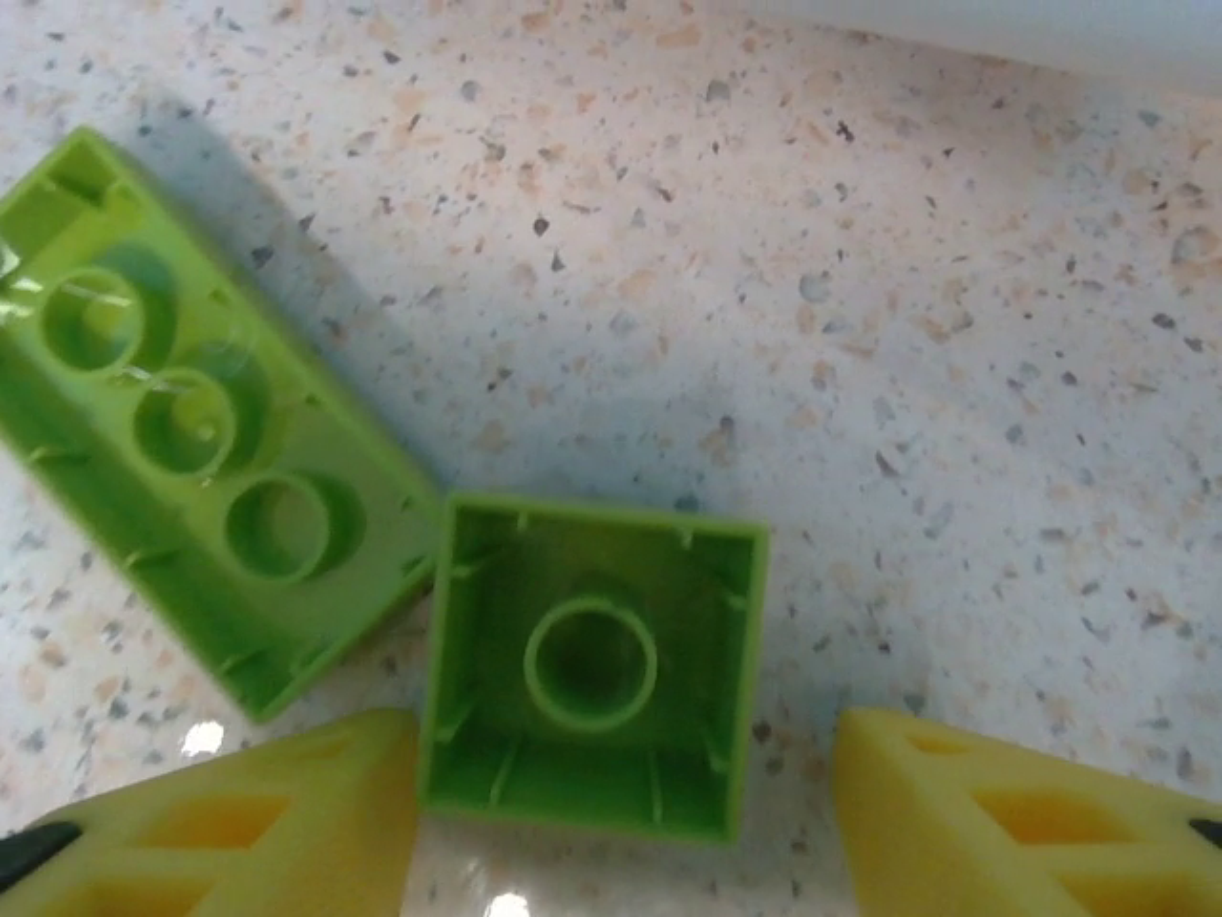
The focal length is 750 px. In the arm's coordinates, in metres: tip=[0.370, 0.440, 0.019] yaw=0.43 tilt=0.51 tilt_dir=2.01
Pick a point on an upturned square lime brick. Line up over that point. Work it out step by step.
Upturned square lime brick: at (592, 660)
Going straight down, the gripper lands at: (624, 743)
Error right in the image: about -0.004 m
Error up in the image: about 0.011 m
Image right, in the arm's axes = (cos(yaw), sin(yaw)) = (cos(0.43), sin(0.43)) = (0.909, 0.417)
Image up, in the arm's axes = (-sin(yaw), cos(yaw)) = (-0.417, 0.909)
Move = error right * image right + error up * image up = -0.004 * (0.909, 0.417) + 0.011 * (-0.417, 0.909) = (-0.008, 0.008) m
New position = tip + move = (0.370, 0.440) + (-0.008, 0.008) = (0.362, 0.448) m
Distance to move = sqrt((-0.008)^2 + 0.008^2) = 0.011 m
Lined up before moving (within 0.02 m)? 0.011 < 0.02, so yes
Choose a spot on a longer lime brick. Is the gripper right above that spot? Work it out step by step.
Longer lime brick: at (191, 507)
Going straight down, the gripper lands at: (624, 743)
Error right in the image: about -0.051 m
Error up in the image: about 0.030 m
Image right, in the arm's axes = (cos(yaw), sin(yaw)) = (cos(0.43), sin(0.43)) = (0.909, 0.417)
Image up, in the arm's axes = (-sin(yaw), cos(yaw)) = (-0.417, 0.909)
Move = error right * image right + error up * image up = -0.051 * (0.909, 0.417) + 0.030 * (-0.417, 0.909) = (-0.059, 0.006) m
New position = tip + move = (0.370, 0.440) + (-0.059, 0.006) = (0.311, 0.446) m
Distance to move = sqrt((-0.059)^2 + 0.006^2) = 0.059 m
Lined up (within 0.02 m)? 0.059 >= 0.02, so no
